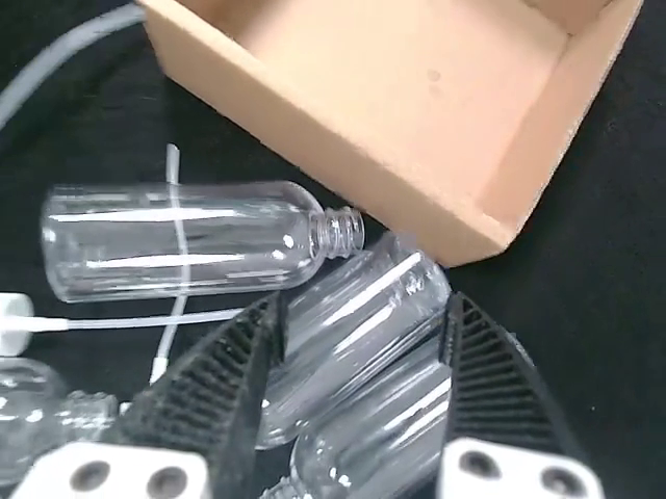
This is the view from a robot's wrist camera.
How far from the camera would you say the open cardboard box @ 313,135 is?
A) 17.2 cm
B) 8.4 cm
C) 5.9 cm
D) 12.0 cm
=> A)
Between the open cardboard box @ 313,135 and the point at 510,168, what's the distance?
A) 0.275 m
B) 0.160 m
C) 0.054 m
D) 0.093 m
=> D)
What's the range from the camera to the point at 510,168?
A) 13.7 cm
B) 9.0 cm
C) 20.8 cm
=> C)
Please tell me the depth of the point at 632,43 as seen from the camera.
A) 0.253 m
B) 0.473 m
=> A)
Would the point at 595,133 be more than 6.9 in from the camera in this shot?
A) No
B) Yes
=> B)
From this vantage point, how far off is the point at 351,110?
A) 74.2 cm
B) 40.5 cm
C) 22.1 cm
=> C)
